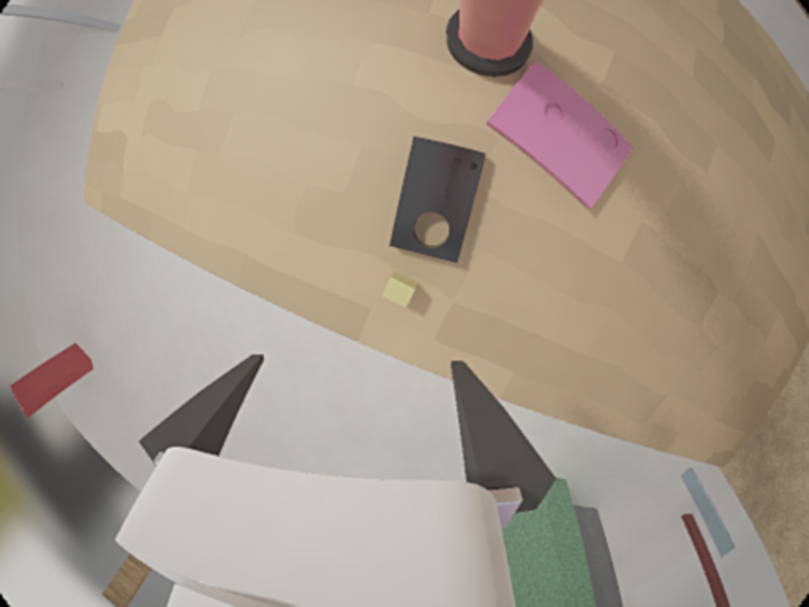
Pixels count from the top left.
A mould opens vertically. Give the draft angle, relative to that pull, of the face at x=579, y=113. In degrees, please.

~90 degrees

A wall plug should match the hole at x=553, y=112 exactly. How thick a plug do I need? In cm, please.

~2.1cm

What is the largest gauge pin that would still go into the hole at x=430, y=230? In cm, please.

~3.6cm

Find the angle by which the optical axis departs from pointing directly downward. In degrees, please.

~22 degrees

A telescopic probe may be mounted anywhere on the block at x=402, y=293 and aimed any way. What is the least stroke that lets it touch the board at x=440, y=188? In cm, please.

~2.9cm

